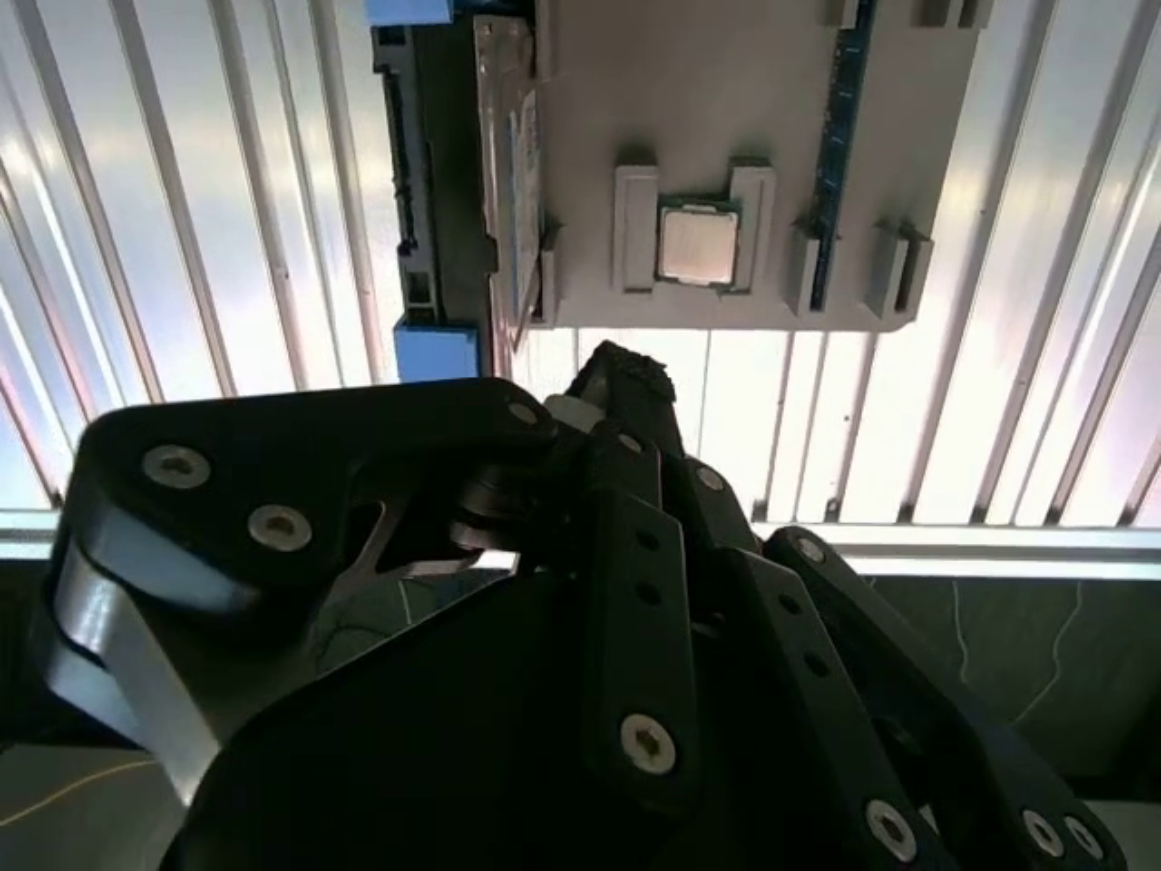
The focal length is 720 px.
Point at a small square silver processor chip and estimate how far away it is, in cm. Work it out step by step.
Position in the image: (699, 234)
Endpoints: (695, 283), (700, 205)
Span in the image = sqrt((700 - 695)**2 + (283 - 205)**2) = 78 px
Actual span ~ 3.3 cm
Distance = focal length * actual span / span in the image = 720 * 3.3 / 78 = 30.5 cm
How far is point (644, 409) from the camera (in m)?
0.147
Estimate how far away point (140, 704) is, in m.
0.074
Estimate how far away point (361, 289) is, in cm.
34.0
